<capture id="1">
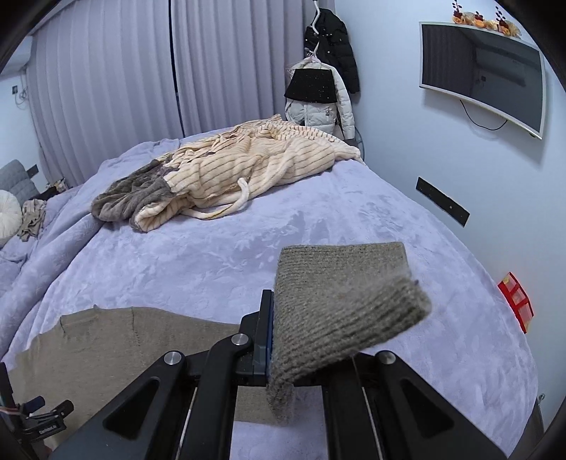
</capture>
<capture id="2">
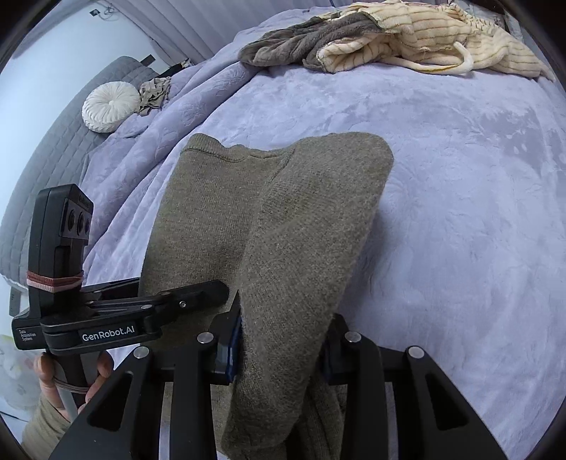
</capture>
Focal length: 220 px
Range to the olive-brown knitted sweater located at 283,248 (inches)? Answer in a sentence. Relative to the camera, the olive-brown knitted sweater located at 283,248 sits at a depth of 3.9 inches.
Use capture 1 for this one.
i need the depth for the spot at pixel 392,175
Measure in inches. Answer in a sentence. The distance from the camera to the spot at pixel 392,175 is 52.6 inches.
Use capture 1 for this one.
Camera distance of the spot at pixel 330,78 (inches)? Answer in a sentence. The depth of the spot at pixel 330,78 is 46.7 inches.
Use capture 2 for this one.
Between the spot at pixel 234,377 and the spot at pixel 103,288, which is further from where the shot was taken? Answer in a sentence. Of the spot at pixel 103,288 and the spot at pixel 234,377, the more remote from the camera is the spot at pixel 103,288.
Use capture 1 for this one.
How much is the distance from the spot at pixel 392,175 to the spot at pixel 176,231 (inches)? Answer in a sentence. The 3D distance between the spot at pixel 392,175 and the spot at pixel 176,231 comes to 56.5 inches.
